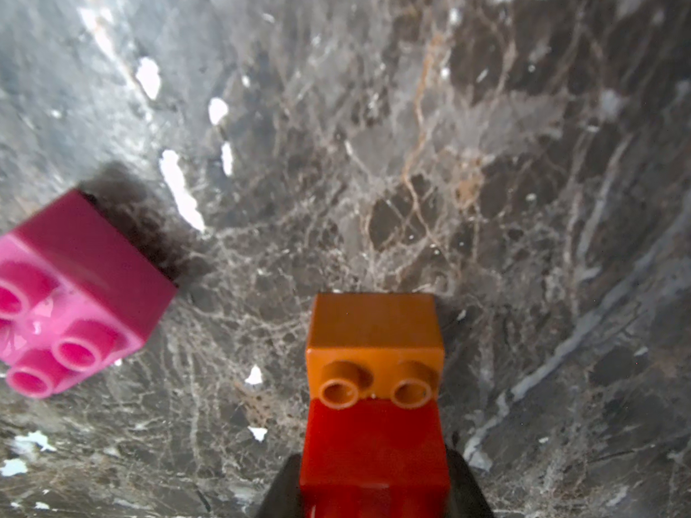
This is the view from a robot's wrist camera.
1. 6.4 centimeters wide hole, the square orange studded plastic brick @ (373, 349) pass or not
Yes
